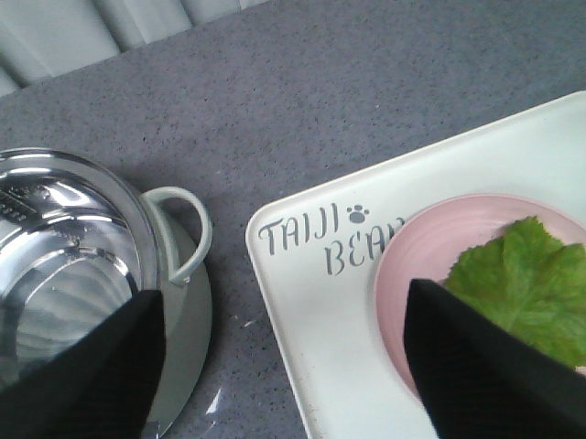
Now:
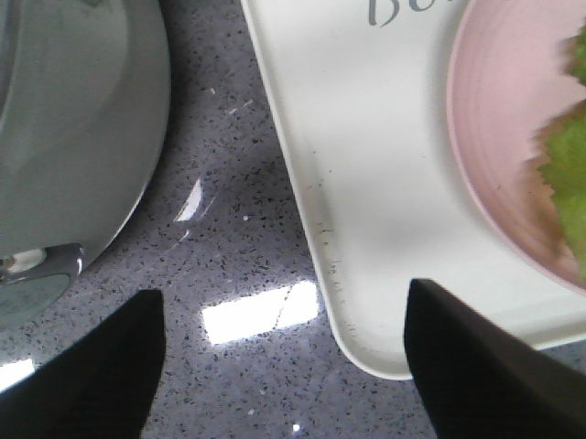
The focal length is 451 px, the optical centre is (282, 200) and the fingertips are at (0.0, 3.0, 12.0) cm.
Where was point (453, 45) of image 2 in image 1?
[375, 279]
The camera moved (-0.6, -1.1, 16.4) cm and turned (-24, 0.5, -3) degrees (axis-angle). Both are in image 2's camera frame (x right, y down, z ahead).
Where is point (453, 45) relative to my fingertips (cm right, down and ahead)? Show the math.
Same point in image 1: (375, 279)
Lens distortion: small
Without the rotation = (375, 279) rotated by (24, -0.5, 3) degrees = (373, 92)
Parallax in x = 373 − 453 = -80 px
Pixels from centre = 373 − 282 = 91 px
Depth = (focal length × move right − pixels from centre × move ahead) ÷ parallax = (451 × (-0.6) − 91 × 16.4) ÷ (-80) = (-270.6 − 1492.4) ÷ (-80) = -1763 ÷ (-80) = 22.0 cm
Right of the camera = (x − centre x) × depth ÷ focal length = (453 − 282) × 22.0 ÷ 451 = 8.3 cm
Down from the camera = (y − centre y) × depth ÷ focal length = (45 − 200) × 22.0 ÷ 451 = -7.6 cm
From the fingertips = (right, down, depth) − fingertips = (8.3, -7.6, 22.0) − (0.0, 3.0, 12.0) = (8.3, -10.6, 10.0) cm
If I closed now, would that point be between the fingertips? no
